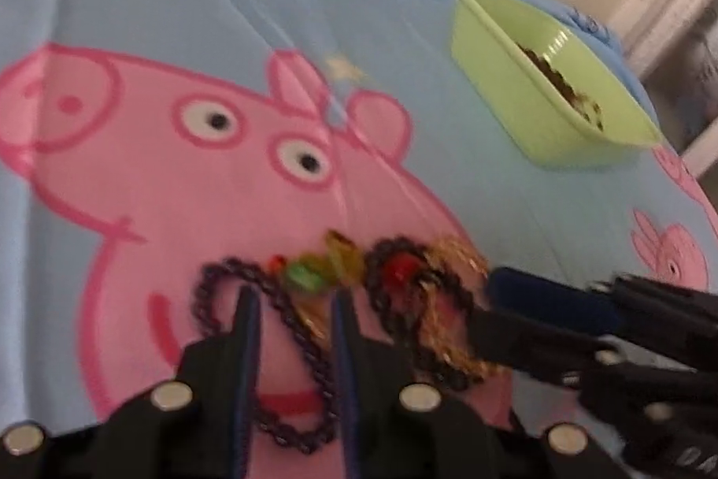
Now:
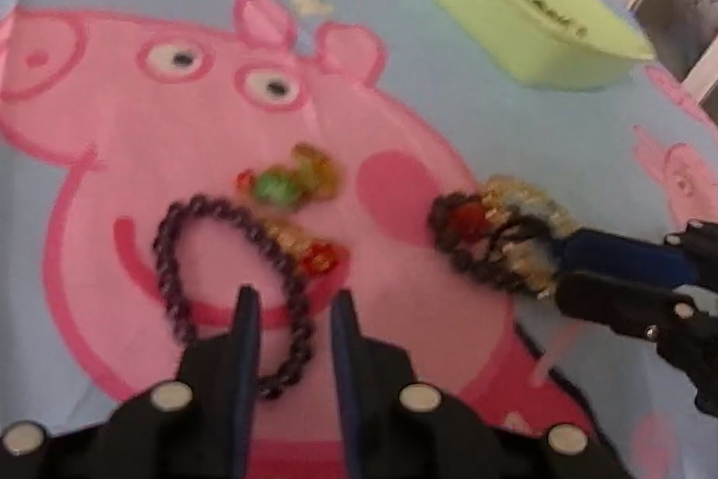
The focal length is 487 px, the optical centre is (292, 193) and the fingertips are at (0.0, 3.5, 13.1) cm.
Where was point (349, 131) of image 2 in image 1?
[375, 215]
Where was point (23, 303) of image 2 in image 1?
[59, 381]
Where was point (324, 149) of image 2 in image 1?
[352, 234]
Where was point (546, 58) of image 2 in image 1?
[559, 136]
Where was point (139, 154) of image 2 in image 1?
[174, 226]
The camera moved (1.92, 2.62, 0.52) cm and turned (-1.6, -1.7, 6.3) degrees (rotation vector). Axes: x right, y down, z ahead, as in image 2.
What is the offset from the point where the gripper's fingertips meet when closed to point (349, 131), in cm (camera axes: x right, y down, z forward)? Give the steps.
Match in image 1: (375, 215)
Lens distortion: small
With the camera's turn undone = (375, 215) rotated by (1.6, 1.7, -6.3) degrees = (391, 191)
Parallax in y = 191 - 131 = 60 px
Pixels from centre = 191 - 193 = -2 px
Depth = (focal length * move down - pixels from centre * move ahead) / parallax = (487 * 2.62 - (-2) * 0.52) / 60 = (1275.94 - (-1.04)) / 60 = 1276.98 / 60 = 21.3 cm
Right of the camera = (x - centre x) * depth / focal length = (349 - 292) * 21.3 / 487 = 2.5 cm
Down from the camera = (y - centre y) * depth / focal length = (131 - 193) * 21.3 / 487 = -2.7 cm
Offset = (right, down, depth) - fingertips = (2.5, -2.7, 21.3) - (0.0, 3.5, 13.1) = (2.5, -6.2, 8.2) cm
Between the fingers? no
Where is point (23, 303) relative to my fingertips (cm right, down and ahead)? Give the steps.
Match in image 1: (59, 381)
Lens distortion: too large to triangulate
Depth by eye ~ 12.4 cm
Right of the camera ~ -7.9 cm
Down from the camera ~ 3.2 cm
Offset = (right, down, depth) - fingertips = (-7.9, 3.2, 12.4) - (0.0, 3.5, 13.1) = (-7.9, -0.3, -0.7) cm
Between the fingers? no
